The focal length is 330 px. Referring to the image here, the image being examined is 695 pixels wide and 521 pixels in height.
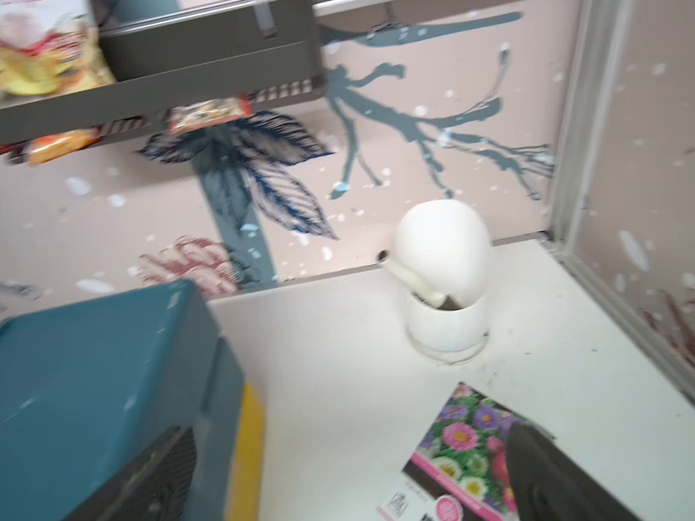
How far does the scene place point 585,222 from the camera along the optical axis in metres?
0.608

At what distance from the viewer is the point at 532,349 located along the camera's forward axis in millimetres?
459

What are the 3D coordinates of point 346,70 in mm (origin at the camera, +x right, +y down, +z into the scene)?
(-2, -281, 516)

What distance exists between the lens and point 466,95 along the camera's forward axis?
0.558 metres

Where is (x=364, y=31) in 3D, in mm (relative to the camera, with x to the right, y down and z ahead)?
(26, -324, 492)

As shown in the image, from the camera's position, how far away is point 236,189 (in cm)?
59.4

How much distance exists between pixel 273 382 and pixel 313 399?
0.070m

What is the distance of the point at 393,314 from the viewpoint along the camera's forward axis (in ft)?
1.809

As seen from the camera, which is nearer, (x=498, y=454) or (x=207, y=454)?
(x=207, y=454)

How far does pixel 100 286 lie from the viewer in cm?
67.5

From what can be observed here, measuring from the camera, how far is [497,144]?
0.606 m

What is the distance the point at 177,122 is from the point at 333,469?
405 millimetres

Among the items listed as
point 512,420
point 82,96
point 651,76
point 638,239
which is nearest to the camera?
point 82,96

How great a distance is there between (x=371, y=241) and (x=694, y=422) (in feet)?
1.618

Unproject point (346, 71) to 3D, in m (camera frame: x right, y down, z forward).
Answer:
(-0.002, -0.281, 0.518)

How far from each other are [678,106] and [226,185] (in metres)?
0.663

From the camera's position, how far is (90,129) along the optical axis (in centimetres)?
36.8

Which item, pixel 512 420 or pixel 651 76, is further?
pixel 651 76

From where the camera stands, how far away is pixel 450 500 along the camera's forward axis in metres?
0.340

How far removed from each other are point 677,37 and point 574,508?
22.66 inches

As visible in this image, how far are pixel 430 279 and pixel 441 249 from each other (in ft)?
0.141

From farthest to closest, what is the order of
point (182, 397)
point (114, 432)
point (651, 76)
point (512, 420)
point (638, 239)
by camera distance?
1. point (638, 239)
2. point (651, 76)
3. point (512, 420)
4. point (182, 397)
5. point (114, 432)

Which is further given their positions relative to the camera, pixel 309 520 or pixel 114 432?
pixel 309 520
